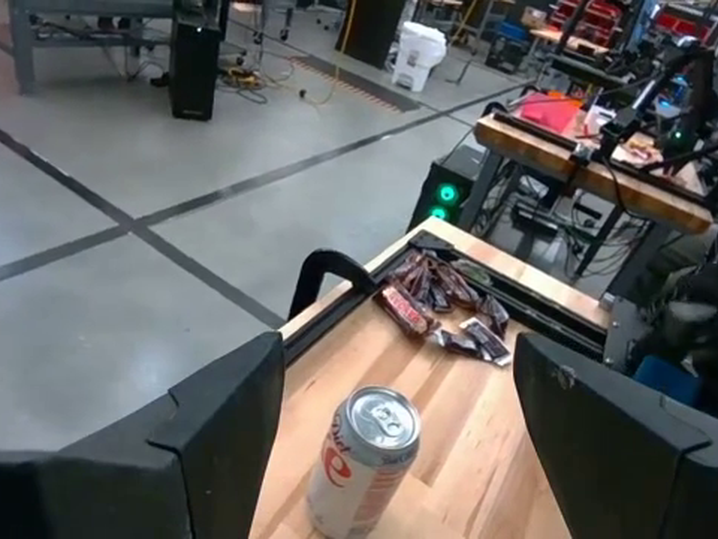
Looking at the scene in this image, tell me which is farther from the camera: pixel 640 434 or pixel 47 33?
pixel 47 33

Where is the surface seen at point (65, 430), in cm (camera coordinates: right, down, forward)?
(-79.3, 43.4, 129.4)

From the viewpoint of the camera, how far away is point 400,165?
355.5 cm

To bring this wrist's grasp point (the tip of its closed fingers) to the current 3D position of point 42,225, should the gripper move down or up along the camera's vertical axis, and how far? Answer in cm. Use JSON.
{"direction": "up", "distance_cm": 20.0}

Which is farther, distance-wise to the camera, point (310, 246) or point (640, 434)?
point (310, 246)

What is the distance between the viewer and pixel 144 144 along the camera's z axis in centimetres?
276.7

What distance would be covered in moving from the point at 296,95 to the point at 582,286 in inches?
112.06

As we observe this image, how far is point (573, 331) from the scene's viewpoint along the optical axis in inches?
27.47

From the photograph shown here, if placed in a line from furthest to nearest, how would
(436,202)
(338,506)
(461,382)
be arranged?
(436,202) > (461,382) > (338,506)

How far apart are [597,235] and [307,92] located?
111.11 inches

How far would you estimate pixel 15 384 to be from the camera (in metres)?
1.362

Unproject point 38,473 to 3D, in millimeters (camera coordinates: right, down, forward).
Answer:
(-23, 15, 34)

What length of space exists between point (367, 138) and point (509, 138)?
2.305 meters

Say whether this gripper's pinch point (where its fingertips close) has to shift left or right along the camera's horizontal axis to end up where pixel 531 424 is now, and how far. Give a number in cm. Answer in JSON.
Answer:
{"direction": "right", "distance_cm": 2.5}

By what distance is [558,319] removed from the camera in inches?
28.30

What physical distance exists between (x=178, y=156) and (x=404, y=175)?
1502 mm

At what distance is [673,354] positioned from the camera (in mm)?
601

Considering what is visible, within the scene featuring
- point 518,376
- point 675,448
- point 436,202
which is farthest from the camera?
point 436,202

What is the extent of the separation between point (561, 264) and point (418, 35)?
3.403m

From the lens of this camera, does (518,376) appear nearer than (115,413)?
Yes

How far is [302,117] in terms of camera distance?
12.443 feet

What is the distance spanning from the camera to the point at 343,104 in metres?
4.371

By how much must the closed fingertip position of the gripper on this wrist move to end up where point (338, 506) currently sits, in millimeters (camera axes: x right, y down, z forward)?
(-25, 155, 245)

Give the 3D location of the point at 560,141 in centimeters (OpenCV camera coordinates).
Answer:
(69.0, -43.9, 165.5)

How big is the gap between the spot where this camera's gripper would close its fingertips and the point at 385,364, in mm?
461

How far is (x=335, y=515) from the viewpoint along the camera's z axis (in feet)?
1.187

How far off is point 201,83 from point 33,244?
1.713 meters
